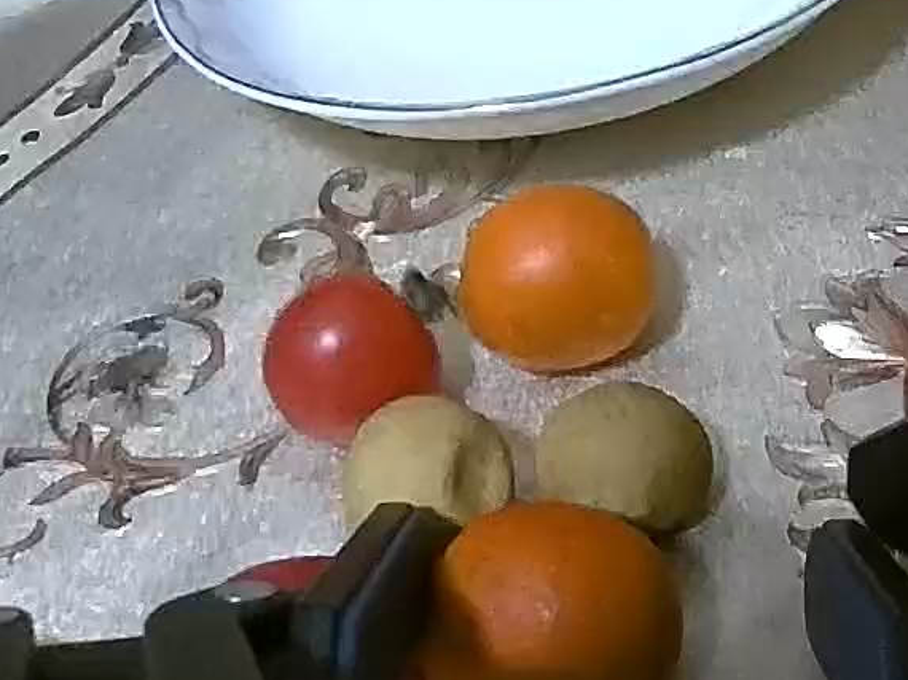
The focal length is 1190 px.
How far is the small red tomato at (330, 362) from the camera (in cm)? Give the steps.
True size ≈ 2.8 cm
Edge pixels: (271, 397), (415, 314)
Size in the image = √((415 - 271)² + (397 - 314)²) = 166 px
Distance from the camera = focal length · true size / size in the image = 1190 · 2.8 / 166 = 20.1 cm
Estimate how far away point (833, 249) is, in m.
0.215
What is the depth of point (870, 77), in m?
0.247
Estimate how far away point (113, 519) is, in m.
0.190
